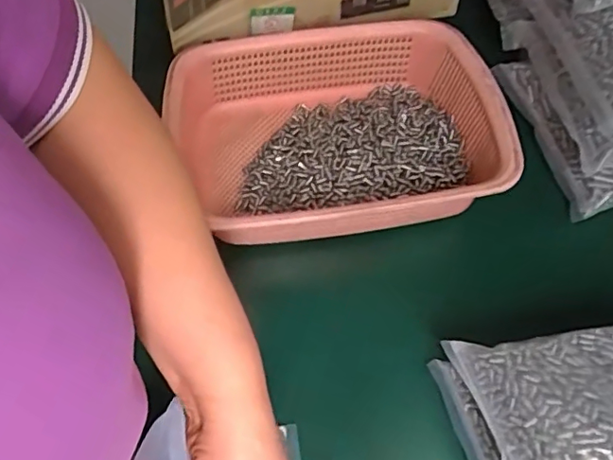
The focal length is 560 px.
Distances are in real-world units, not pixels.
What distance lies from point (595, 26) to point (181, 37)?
404 mm

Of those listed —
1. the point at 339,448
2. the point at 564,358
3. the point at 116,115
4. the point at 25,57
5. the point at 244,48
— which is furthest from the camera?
the point at 244,48

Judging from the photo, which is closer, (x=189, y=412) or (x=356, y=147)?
(x=189, y=412)

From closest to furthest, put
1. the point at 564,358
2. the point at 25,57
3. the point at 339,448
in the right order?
the point at 25,57, the point at 564,358, the point at 339,448

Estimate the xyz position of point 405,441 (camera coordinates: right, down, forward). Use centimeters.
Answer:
(8.0, 17.4, 47.6)

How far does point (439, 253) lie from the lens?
0.522 metres

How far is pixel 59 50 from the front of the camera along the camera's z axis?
0.857ft

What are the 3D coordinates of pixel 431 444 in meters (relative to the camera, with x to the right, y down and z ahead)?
(0.100, 0.173, 0.466)

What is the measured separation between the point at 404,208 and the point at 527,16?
258 millimetres

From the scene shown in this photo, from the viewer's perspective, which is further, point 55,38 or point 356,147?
point 356,147

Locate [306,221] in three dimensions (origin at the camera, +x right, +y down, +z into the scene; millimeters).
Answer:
(-1, -7, 456)

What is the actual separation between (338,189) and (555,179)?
201mm

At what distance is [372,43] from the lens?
1.889 feet

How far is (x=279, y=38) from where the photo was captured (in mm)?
558

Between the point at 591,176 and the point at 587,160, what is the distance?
1.5cm

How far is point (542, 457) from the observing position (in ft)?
1.172

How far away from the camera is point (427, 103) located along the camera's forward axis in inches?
22.90

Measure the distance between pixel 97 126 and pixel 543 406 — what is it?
317 millimetres

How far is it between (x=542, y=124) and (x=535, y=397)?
28.4 cm

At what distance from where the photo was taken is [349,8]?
62.1 centimetres

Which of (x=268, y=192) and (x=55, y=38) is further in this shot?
(x=268, y=192)

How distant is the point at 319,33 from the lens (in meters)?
0.560

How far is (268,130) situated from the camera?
583mm
